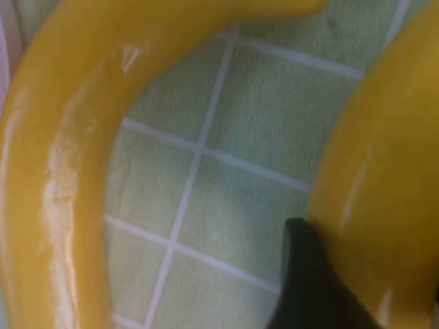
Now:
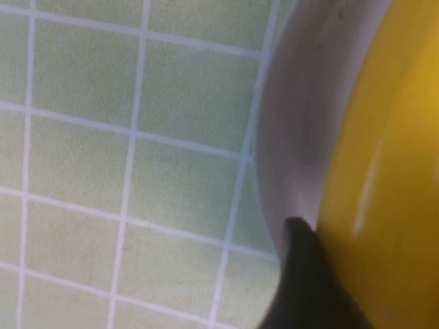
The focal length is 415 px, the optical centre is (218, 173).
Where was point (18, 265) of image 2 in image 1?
out of view
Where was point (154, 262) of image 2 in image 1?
out of view
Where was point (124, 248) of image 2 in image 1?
out of view
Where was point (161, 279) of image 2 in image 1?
out of view
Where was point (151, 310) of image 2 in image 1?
out of view
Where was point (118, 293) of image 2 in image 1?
out of view
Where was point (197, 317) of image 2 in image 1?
out of view
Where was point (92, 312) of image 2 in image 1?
out of view
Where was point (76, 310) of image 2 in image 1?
out of view
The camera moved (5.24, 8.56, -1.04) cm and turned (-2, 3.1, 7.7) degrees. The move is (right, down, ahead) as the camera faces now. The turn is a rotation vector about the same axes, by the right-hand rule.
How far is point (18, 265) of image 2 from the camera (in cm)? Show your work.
Match in image 1: out of view, so can't triangulate
Estimated depth: about 21.3 cm
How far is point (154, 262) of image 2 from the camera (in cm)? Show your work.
Match in image 1: out of view, so can't triangulate
Estimated depth: about 19.6 cm
